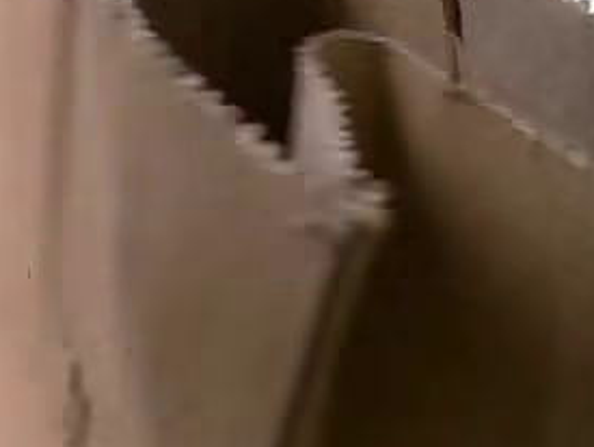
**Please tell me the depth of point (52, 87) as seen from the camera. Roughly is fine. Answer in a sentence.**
In camera coordinates, point (52, 87) has a depth of 10 centimetres.

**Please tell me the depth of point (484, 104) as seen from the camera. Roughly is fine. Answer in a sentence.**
In camera coordinates, point (484, 104) has a depth of 7 centimetres.

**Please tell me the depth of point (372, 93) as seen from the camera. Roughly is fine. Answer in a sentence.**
In camera coordinates, point (372, 93) has a depth of 7 centimetres.

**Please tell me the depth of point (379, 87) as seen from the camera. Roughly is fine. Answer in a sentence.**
In camera coordinates, point (379, 87) has a depth of 7 centimetres.

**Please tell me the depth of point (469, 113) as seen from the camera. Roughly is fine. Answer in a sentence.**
In camera coordinates, point (469, 113) has a depth of 7 centimetres.

